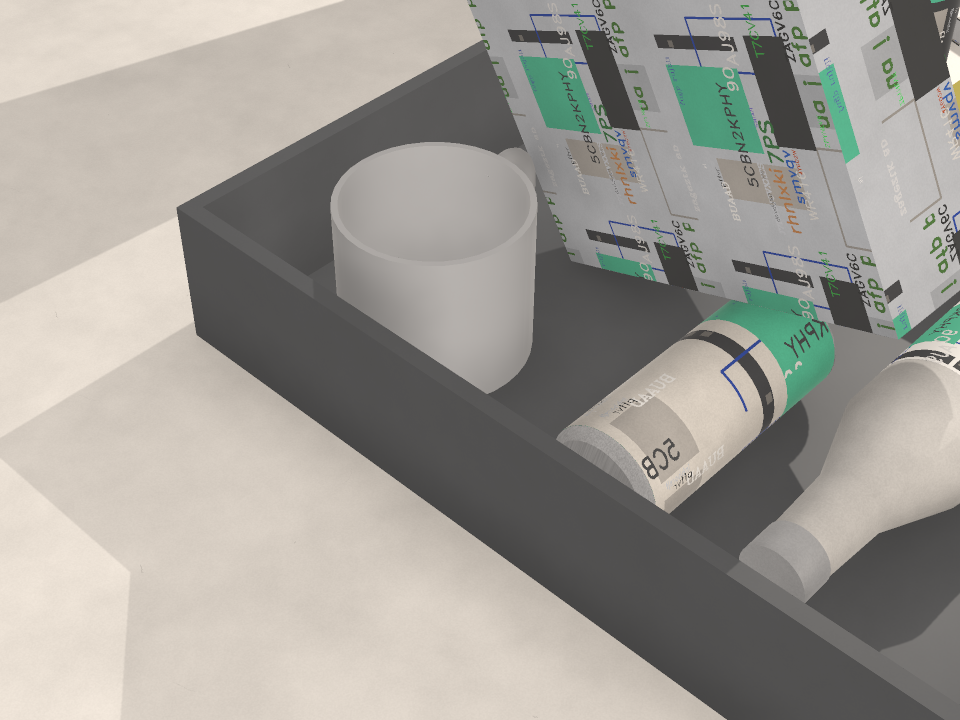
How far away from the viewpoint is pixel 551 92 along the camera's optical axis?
695 millimetres

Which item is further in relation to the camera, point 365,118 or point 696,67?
point 365,118

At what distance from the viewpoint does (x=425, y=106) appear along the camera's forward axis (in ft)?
2.511

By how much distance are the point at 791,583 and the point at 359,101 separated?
425 millimetres

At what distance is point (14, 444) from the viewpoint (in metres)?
0.679

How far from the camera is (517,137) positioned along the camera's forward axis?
83.8 centimetres

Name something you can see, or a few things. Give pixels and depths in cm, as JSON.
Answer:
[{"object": "can", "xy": [703, 400], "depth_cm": 62.5}]

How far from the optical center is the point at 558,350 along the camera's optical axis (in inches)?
28.39

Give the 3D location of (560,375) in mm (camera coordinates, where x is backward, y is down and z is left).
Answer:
(-709, 7, -37)

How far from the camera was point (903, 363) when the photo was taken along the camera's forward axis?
0.636 metres

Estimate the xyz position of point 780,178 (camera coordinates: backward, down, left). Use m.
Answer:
(-0.596, -0.070, -0.116)

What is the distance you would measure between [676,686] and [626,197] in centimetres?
22.4

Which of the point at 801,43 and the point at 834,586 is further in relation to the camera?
the point at 834,586

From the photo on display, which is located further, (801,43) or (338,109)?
(338,109)

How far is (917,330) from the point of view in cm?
73.3

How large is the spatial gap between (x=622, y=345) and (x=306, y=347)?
0.505ft

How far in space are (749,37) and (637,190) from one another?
5.12 inches

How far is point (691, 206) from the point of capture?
65.7cm
